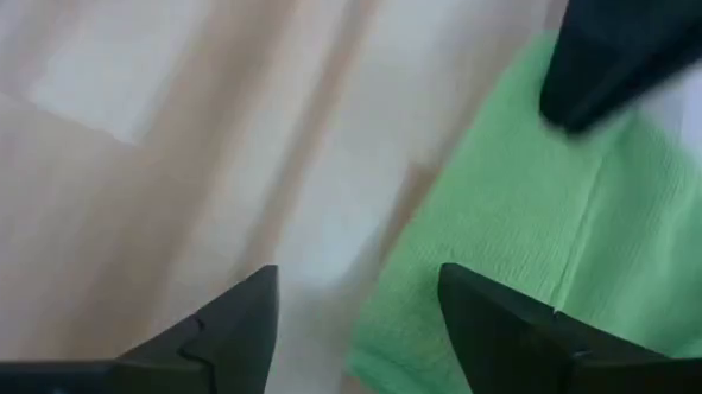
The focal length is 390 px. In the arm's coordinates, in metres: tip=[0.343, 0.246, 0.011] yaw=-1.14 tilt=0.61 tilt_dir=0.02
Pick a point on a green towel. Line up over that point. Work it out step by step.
Green towel: pixel (565, 216)
Going straight down, the gripper lands at: (332, 279)
Gap right in the picture ≈ 0.097 m
Gap up in the picture ≈ 0.027 m
Picture right, in the arm's axes = (cos(yaw), sin(yaw)) = (cos(-1.14), sin(-1.14)) = (0.418, -0.909)
Picture up, in the arm's axes = (-sin(yaw), cos(yaw)) = (0.909, 0.418)
Move = gap right × picture right + gap up × picture up = 0.097 × (0.418, -0.909) + 0.027 × (0.909, 0.418) = (0.065, -0.077) m
New position = tip + move = (0.343, 0.246) + (0.065, -0.077) = (0.408, 0.169) m
Length of the move = √(0.065² + (-0.077)²) = 0.101 m
Lined up already (within 0.02 m)? 0.101 ≥ 0.02, so no
